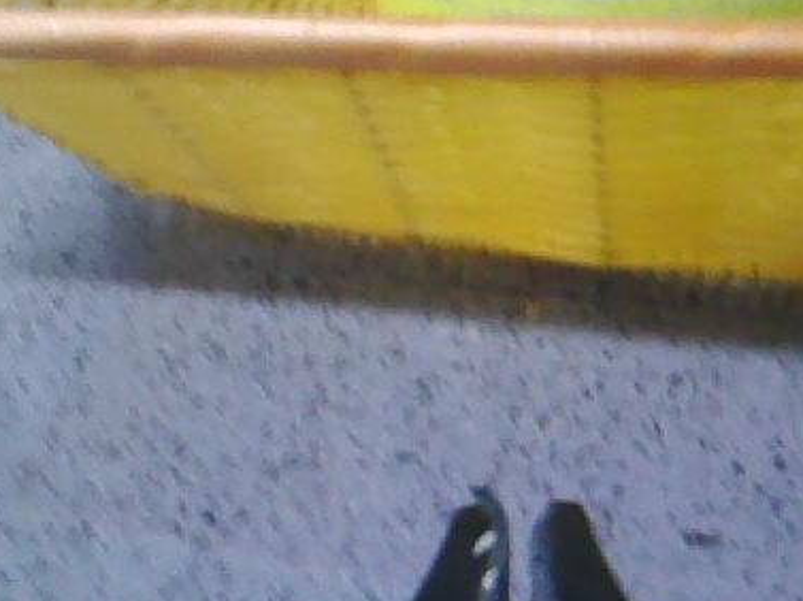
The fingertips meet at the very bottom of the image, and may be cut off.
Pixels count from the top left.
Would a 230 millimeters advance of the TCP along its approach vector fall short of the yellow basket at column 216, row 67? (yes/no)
no

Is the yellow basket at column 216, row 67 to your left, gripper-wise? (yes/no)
yes

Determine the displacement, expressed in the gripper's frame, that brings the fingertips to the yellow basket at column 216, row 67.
52 millimeters to the left; 43 millimeters up; 94 millimeters forward

